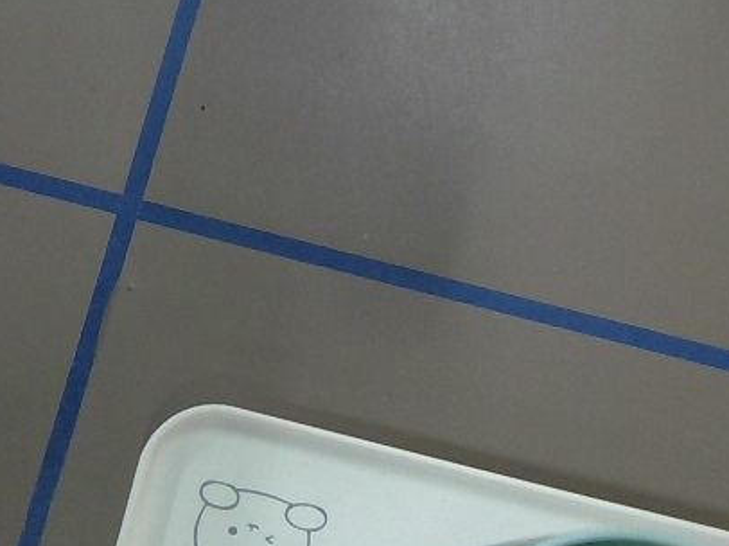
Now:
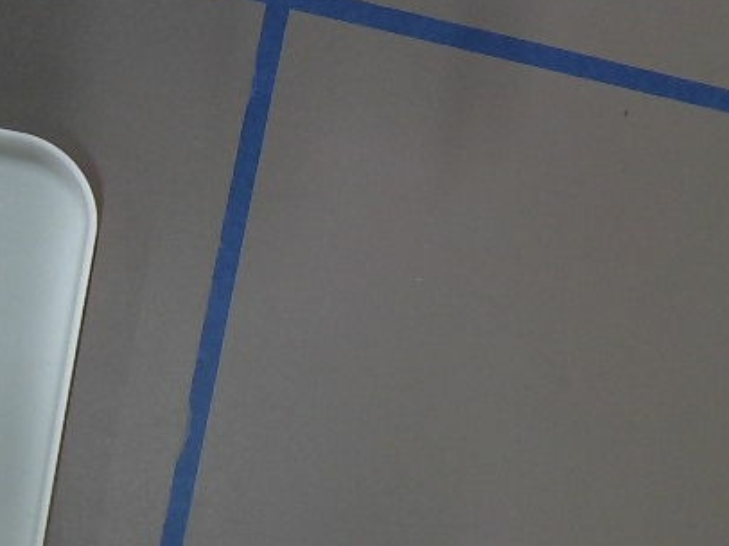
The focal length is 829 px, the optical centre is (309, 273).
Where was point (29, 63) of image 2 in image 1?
[722, 467]
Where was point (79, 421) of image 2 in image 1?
out of view
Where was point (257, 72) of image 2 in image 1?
out of view
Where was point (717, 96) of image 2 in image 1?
out of view
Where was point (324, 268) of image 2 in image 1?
out of view
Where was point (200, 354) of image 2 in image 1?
out of view
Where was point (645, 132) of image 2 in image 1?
out of view
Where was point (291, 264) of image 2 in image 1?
out of view
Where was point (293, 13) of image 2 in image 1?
out of view
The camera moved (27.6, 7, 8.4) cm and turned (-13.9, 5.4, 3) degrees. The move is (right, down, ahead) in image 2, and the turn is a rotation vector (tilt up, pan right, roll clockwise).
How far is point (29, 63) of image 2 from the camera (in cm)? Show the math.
Same point in image 1: (722, 467)
Lens distortion: small
Without the rotation = (722, 467) rotated by (13.9, -5.4, -3) degrees = (624, 240)
Shift in x = 624 - 29 = 595 px
Pixels from centre = 624 - 309 = 315 px
Depth = (focal length * move right - pixels from centre * move ahead) / shift = (829 * 27.6 - 315 * 8.4) / 595 = (22880.4 - 2646) / 595 = 20234.4 / 595 = 34.0 cm
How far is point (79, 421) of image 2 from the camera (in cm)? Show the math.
Same point in image 1: out of view, so can't triangulate
Estimated depth ~ 36.2 cm
